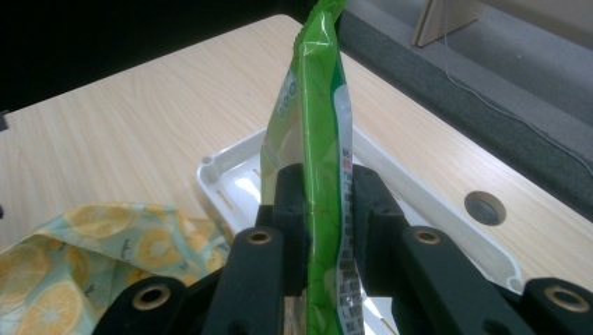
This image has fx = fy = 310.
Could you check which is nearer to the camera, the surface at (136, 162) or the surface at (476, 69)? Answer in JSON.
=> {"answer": "surface at (136, 162)"}
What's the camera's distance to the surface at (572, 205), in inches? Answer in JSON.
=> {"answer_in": 47.2}
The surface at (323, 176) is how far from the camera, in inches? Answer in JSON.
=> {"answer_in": 3.4}
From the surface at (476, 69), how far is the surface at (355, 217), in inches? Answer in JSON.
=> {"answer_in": 75.6}
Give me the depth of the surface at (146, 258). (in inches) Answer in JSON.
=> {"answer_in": 11.3}
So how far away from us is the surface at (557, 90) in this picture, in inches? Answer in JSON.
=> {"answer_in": 61.2}
